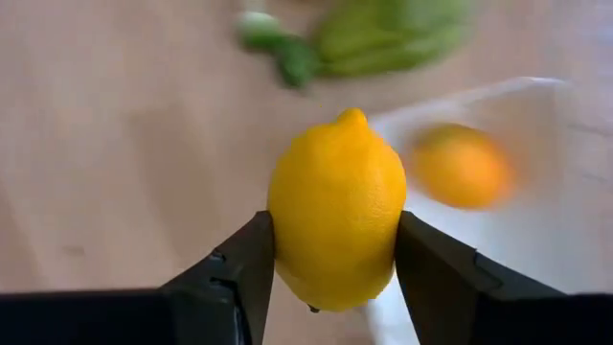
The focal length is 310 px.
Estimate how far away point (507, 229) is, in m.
0.271
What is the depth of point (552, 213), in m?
0.278
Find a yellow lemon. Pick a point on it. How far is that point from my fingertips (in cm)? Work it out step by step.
Where the fingertips would meet: at (336, 226), depth ≈ 10.9 cm
Yellow lemon: at (461, 169), depth ≈ 20.2 cm
Forward = object depth - fingertip depth = 20.2 - 10.9 = 9.3 cm
Right of the fingertips ≈ 9.1 cm
Down from the fingertips ≈ -2.1 cm
Straight-line distance = √(forward² + right² + down²) = √(9.3² + 9.1² + (-2.1)²) = 13.2 cm
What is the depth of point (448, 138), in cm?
20.2
